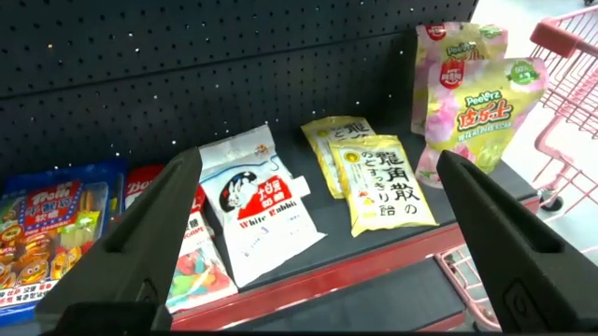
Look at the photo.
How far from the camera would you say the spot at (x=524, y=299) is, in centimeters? 8.0
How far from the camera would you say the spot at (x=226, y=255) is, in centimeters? 42.7
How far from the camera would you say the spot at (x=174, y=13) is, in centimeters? 41.9
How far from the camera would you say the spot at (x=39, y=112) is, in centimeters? 44.1
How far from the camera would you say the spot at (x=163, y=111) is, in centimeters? 50.1
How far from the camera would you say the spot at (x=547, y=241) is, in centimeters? 8.4
